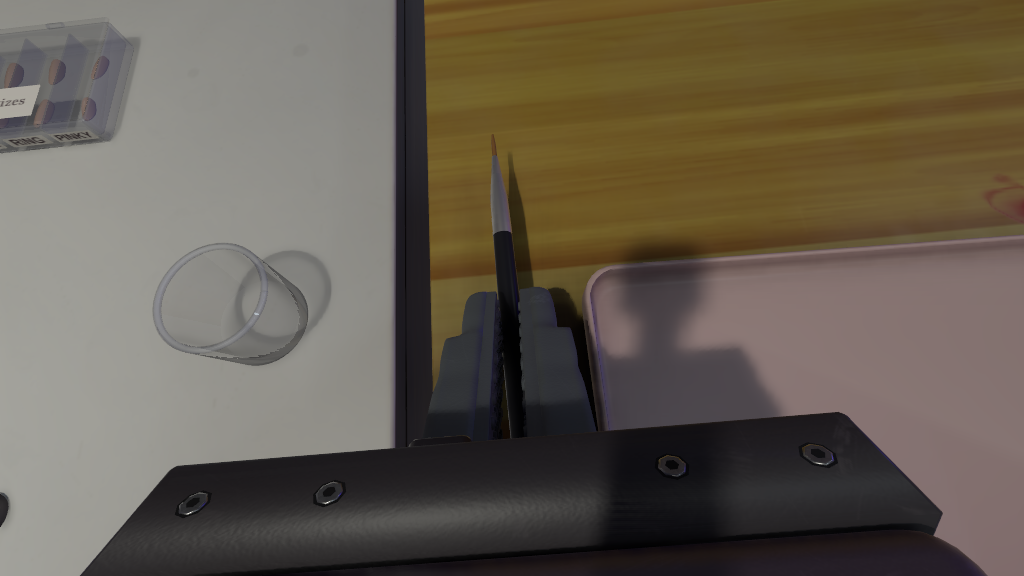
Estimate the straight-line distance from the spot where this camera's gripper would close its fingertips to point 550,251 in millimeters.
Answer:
48

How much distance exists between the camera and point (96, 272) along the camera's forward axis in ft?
0.877

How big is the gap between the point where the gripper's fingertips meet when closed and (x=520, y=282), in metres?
0.035

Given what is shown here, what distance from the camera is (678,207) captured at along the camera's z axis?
0.203 m

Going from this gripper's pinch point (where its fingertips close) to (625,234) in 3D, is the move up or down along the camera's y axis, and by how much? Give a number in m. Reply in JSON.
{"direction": "up", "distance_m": 0.032}

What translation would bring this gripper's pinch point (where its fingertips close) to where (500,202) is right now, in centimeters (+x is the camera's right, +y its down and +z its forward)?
(-0.4, -4.2, 1.4)

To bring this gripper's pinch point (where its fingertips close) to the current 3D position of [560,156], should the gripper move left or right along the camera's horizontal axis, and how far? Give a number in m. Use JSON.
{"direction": "right", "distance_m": 0.023}

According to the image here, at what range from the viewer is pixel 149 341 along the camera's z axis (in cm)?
25.1

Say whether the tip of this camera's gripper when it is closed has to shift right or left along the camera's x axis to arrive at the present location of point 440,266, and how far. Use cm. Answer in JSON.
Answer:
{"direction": "left", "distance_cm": 3.0}

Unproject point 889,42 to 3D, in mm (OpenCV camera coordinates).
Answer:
(183, -119, 225)

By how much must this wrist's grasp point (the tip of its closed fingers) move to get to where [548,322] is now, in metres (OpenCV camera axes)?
(0.011, 0.001, -0.028)

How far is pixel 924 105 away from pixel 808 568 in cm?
25.1

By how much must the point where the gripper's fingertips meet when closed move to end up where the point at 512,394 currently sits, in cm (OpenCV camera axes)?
(0.1, 2.6, -0.9)

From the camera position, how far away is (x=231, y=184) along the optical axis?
28.1 cm

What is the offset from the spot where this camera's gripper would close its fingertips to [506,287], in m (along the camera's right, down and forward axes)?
(-0.001, -0.010, 0.003)

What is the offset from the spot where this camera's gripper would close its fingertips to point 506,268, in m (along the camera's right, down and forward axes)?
(-0.002, -0.016, 0.005)

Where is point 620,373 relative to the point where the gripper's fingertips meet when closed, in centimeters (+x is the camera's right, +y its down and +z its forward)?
(3.9, 2.1, 0.2)

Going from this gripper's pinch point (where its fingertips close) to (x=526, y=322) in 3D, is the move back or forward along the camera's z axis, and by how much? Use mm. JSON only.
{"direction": "back", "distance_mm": 27}

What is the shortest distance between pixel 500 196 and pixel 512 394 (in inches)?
2.95
